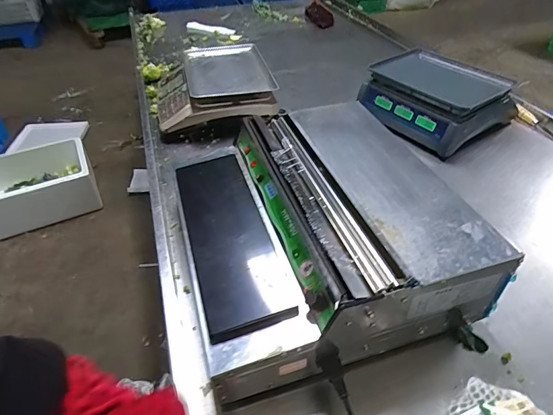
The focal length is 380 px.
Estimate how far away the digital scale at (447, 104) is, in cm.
107.4
